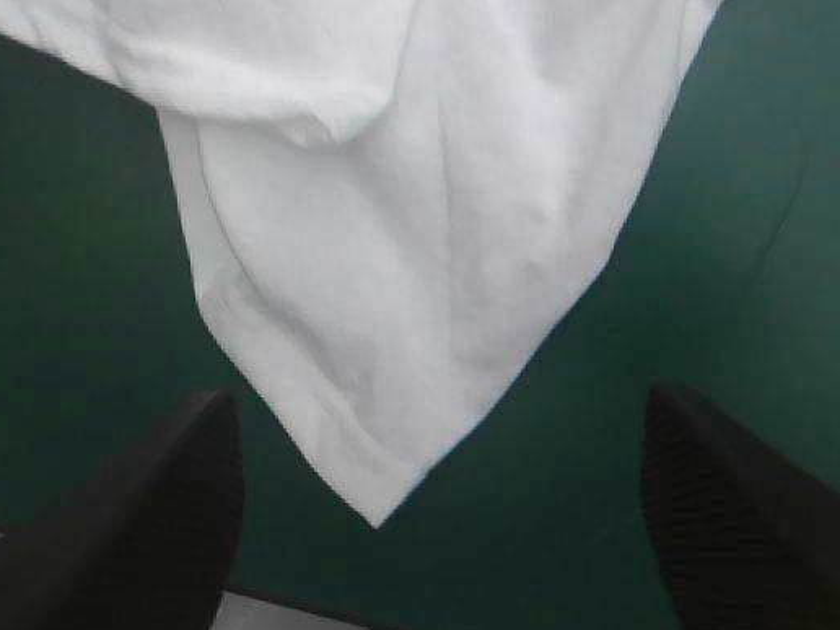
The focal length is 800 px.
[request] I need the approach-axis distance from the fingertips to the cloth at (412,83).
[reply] 12.1 centimeters.
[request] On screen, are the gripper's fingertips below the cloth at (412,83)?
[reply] Yes.
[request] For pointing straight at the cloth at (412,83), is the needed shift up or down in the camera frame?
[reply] Needs to go up.
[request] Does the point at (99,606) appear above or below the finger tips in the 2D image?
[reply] The point at (99,606) appears below the finger tips in the 2D image.
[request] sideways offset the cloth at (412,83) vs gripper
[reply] 0.5 centimeters left, roughly.
